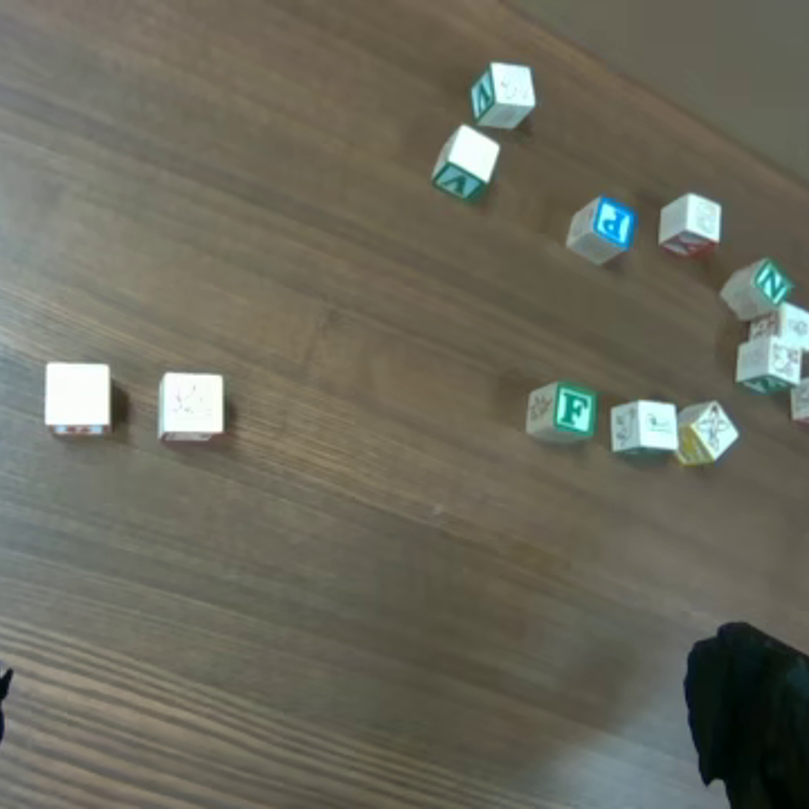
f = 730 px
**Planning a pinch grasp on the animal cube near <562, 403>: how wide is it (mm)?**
I'd put it at 39 millimeters.

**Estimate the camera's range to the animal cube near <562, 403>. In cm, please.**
Its depth is about 44.7 centimeters.

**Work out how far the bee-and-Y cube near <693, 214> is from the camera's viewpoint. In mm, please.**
The depth is 516 millimeters.

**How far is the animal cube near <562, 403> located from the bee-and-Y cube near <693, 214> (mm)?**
About 188 millimeters, straight-line.

